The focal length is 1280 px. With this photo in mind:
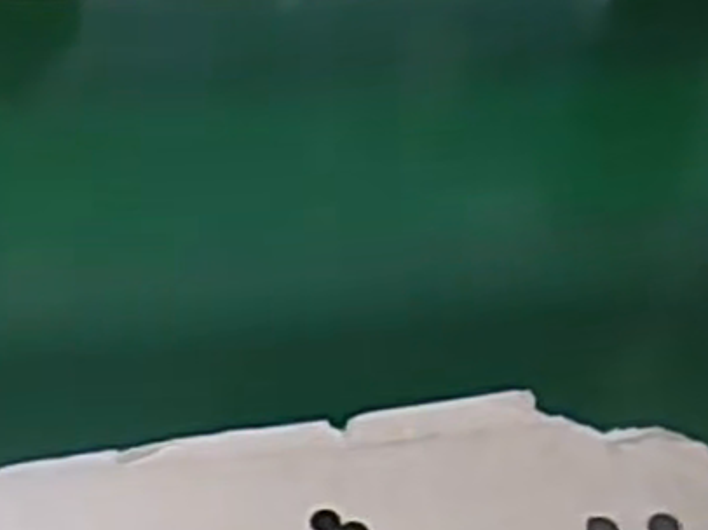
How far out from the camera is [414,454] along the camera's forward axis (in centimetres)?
44.9

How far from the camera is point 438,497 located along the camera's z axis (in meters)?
0.44

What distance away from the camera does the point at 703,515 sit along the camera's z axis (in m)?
0.44

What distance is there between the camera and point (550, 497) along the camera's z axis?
1.461 feet

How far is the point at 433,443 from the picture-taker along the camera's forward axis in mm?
453

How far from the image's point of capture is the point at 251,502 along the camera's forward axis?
0.43 meters

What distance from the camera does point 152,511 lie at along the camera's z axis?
1.372 feet

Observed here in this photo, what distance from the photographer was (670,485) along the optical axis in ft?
1.48

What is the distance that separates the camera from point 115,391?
1355 mm
